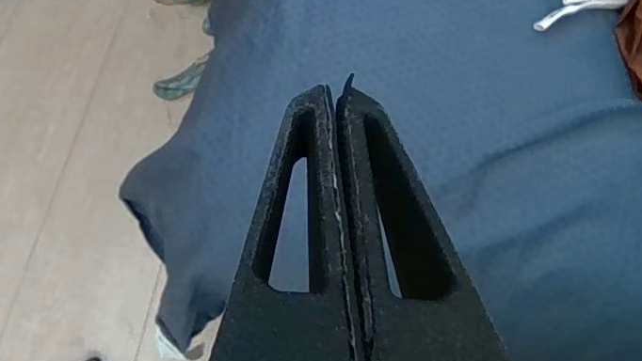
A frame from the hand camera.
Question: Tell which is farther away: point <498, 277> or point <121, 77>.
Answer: Point <121, 77>

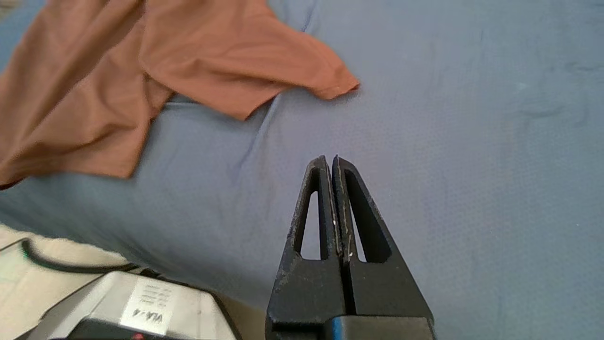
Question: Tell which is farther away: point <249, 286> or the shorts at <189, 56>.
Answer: The shorts at <189, 56>

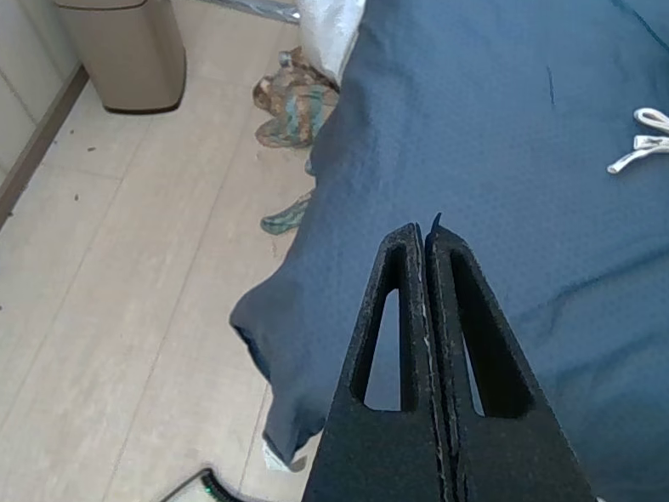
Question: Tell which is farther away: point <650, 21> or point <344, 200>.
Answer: Point <650, 21>

